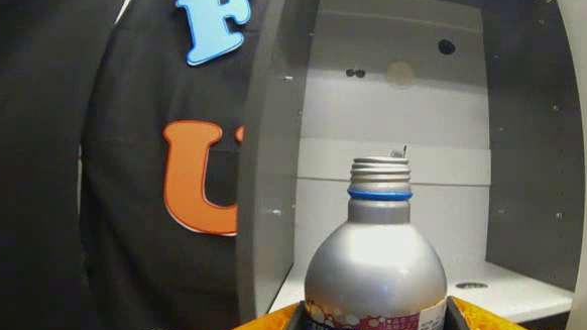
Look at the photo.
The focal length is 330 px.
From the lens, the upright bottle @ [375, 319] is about 9.6 cm away.
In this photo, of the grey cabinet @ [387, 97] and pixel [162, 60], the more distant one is pixel [162, 60].
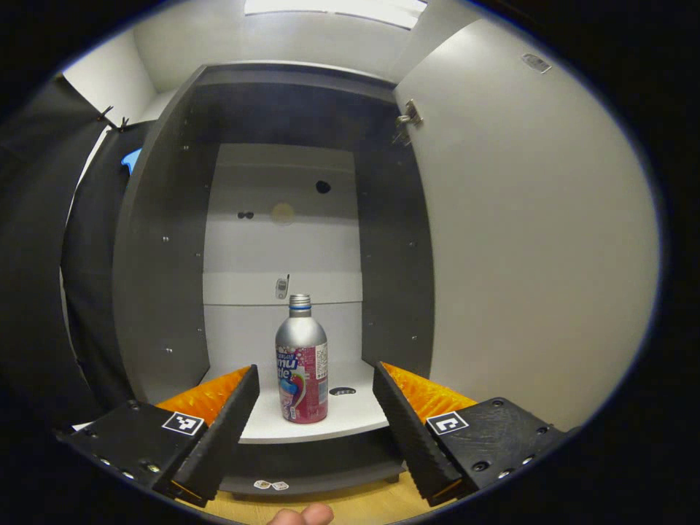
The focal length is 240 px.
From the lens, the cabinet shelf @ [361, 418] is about 24.2 cm away.
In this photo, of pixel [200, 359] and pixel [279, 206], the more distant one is pixel [279, 206].
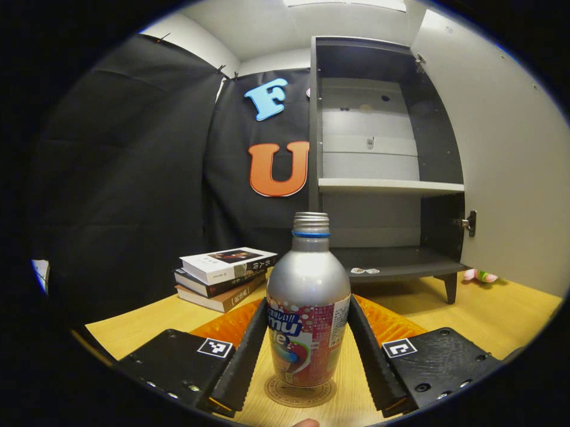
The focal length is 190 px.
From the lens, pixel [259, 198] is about 82.7 cm away.
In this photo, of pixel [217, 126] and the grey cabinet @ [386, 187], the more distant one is pixel [217, 126].
